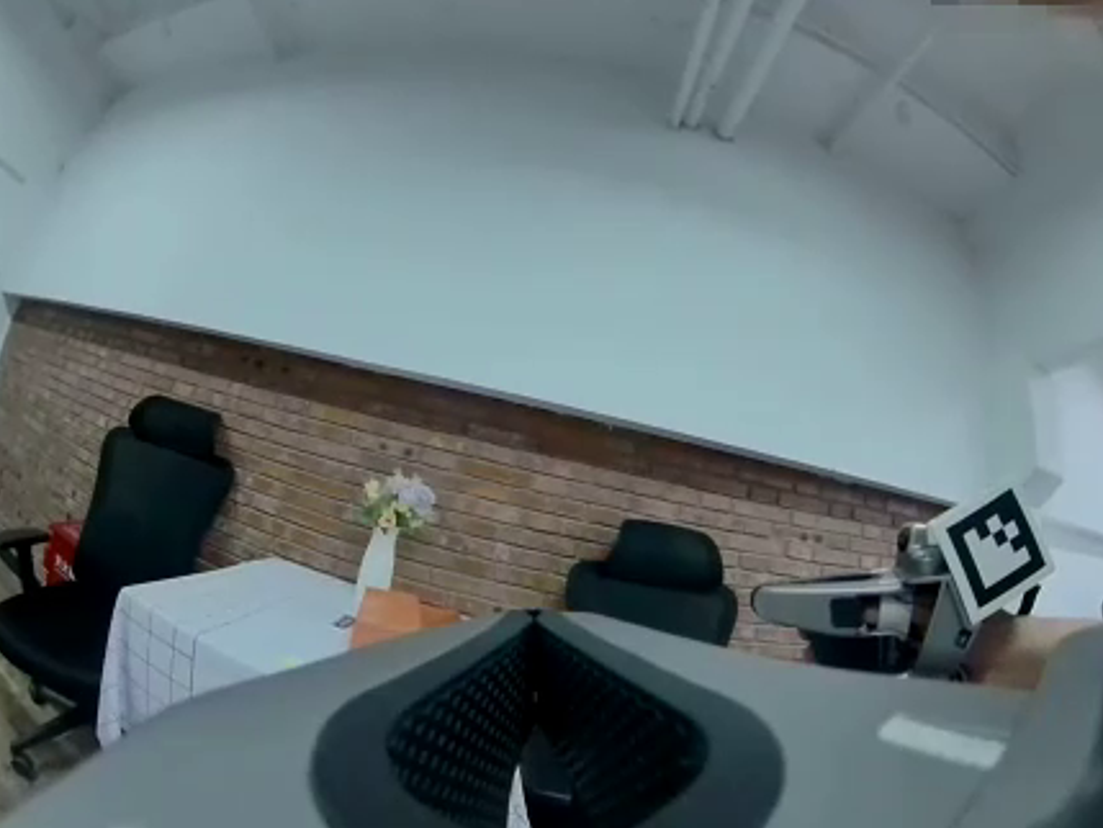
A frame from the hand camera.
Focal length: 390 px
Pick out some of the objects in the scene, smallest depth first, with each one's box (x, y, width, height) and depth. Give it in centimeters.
- orange box: [350, 589, 113, 59], 77.5 cm
- white flower vase: [350, 530, 49, 85], 97.6 cm
- black office chair: [566, 519, 172, 126], 100.9 cm

